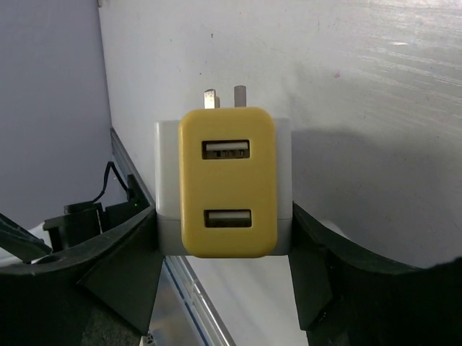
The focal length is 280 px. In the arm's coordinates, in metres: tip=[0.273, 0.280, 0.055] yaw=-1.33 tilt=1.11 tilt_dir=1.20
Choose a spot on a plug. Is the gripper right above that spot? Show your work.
Plug: at (225, 184)
Spot straight below the gripper: (290, 189)
Offset right in the image ≈ 0.034 m (measured in the arm's xy plane; from this camera angle, the point appears left of the landing spot)
Offset up in the image ≈ 0.028 m
Image right, in the arm's axes = (cos(yaw), sin(yaw)) = (cos(-1.33), sin(-1.33)) = (0.238, -0.971)
Image up, in the arm's axes = (-sin(yaw), cos(yaw)) = (0.971, 0.238)
Move = offset right * image right + offset up * image up = 0.034 * (0.238, -0.971) + 0.028 * (0.971, 0.238) = (0.035, -0.026) m
New position = tip + move = (0.273, 0.280) + (0.035, -0.026) = (0.308, 0.254) m
Distance to move = sqrt(0.035^2 + (-0.026)^2) = 0.044 m
Lined up (within 0.02 m)? 0.044 >= 0.02, so no
